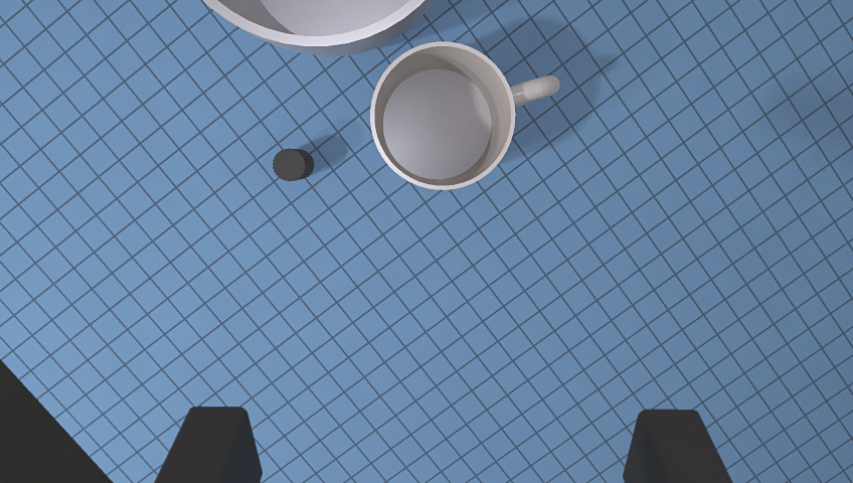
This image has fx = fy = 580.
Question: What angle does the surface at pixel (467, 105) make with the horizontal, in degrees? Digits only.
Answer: 0

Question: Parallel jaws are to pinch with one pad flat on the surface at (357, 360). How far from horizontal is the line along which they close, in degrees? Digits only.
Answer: 90

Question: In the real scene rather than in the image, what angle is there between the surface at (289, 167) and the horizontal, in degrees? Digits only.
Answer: 0

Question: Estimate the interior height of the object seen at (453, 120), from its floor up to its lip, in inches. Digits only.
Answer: 2.8

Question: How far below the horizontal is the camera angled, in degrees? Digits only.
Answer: 82

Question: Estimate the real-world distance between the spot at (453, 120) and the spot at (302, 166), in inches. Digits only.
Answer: 3.8

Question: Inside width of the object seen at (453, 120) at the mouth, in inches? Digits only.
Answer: 2.7

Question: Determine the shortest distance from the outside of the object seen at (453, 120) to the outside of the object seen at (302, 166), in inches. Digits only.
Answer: 1.7

